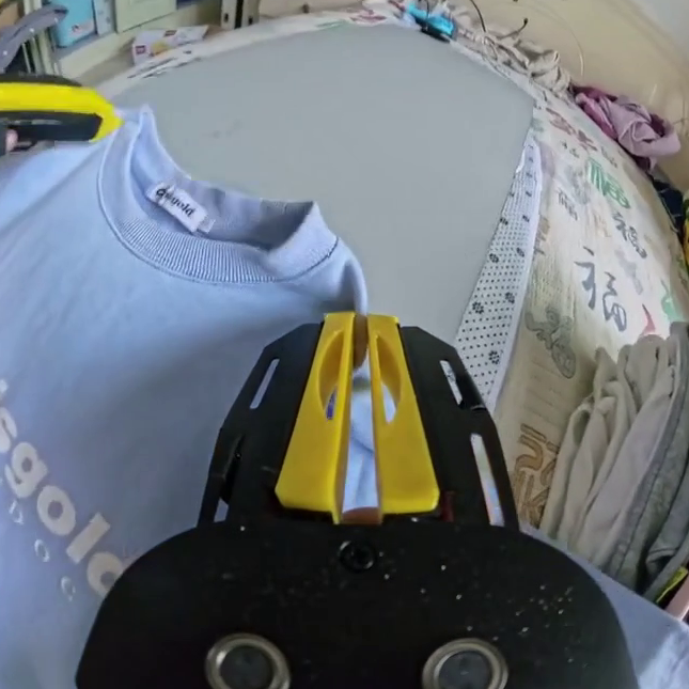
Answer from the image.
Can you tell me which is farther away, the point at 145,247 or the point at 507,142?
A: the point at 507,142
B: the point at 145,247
A
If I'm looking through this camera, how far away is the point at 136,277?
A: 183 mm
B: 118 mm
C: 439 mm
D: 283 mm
A
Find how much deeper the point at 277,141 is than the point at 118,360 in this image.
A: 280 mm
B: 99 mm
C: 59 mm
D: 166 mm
B
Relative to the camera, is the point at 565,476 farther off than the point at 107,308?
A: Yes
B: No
A
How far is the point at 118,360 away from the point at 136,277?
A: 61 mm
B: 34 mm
A
